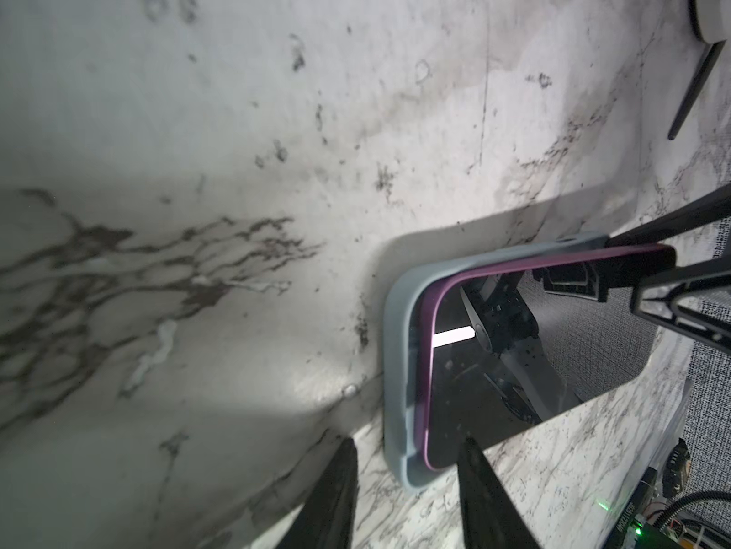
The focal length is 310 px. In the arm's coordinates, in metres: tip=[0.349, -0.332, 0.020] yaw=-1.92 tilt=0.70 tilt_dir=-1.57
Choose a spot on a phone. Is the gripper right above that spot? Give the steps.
Phone: at (532, 336)
Going straight down, the gripper lands at: (392, 449)
Gap right in the image ≈ 0.061 m
Gap up in the image ≈ 0.022 m
Image right, in the arm's axes = (cos(yaw), sin(yaw)) = (cos(-1.92), sin(-1.92)) = (-0.342, -0.940)
Image up, in the arm's axes = (-sin(yaw), cos(yaw)) = (0.940, -0.342)
Move = gap right * image right + gap up * image up = 0.061 * (-0.342, -0.940) + 0.022 * (0.940, -0.342) = (0.000, -0.065) m
Target = tip + move = (0.349, -0.332) + (0.000, -0.065) = (0.349, -0.397) m
Distance to move = sqrt(0.000^2 + (-0.065)^2) = 0.065 m
Lined up (within 0.02 m)? 0.065 >= 0.02, so no
